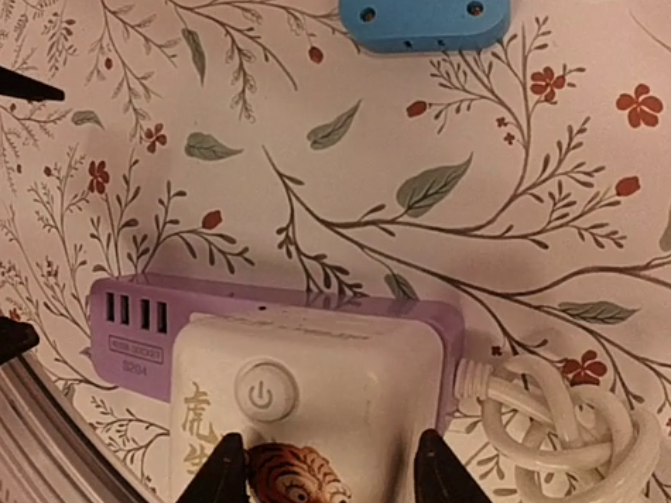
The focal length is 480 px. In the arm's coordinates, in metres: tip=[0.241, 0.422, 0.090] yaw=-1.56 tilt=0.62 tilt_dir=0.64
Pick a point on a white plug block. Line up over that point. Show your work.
White plug block: at (329, 392)
Spot straight below the gripper: (330, 453)
Gap right in the image ≈ 0.003 m
Gap up in the image ≈ 0.017 m
Image right, in the arm's axes = (cos(yaw), sin(yaw)) = (cos(-1.56), sin(-1.56)) = (0.011, -1.000)
Image up, in the arm's axes = (-sin(yaw), cos(yaw)) = (1.000, 0.011)
Move = gap right · image right + gap up · image up = 0.003 · (0.011, -1.000) + 0.017 · (1.000, 0.011) = (0.017, -0.003) m
Goal = tip + move = (0.241, 0.422) + (0.017, -0.003) = (0.258, 0.419) m
Length of the move = √(0.017² + (-0.003)²) = 0.017 m
Lined up before moving (within 0.02 m)? 0.017 < 0.02, so yes
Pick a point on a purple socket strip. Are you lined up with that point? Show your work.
Purple socket strip: at (139, 312)
Spot straight below the gripper: (330, 453)
Gap right in the image ≈ -0.109 m
Gap up in the image ≈ 0.016 m
Image right, in the arm's axes = (cos(yaw), sin(yaw)) = (cos(-1.56), sin(-1.56)) = (0.011, -1.000)
Image up, in the arm's axes = (-sin(yaw), cos(yaw)) = (1.000, 0.011)
Move = gap right · image right + gap up · image up = -0.109 · (0.011, -1.000) + 0.016 · (1.000, 0.011) = (0.015, 0.109) m
Goal = tip + move = (0.241, 0.422) + (0.015, 0.109) = (0.256, 0.531) m
Length of the move = √(0.015² + 0.109²) = 0.110 m
Lined up (within 0.02 m)? 0.110 ≥ 0.02, so no
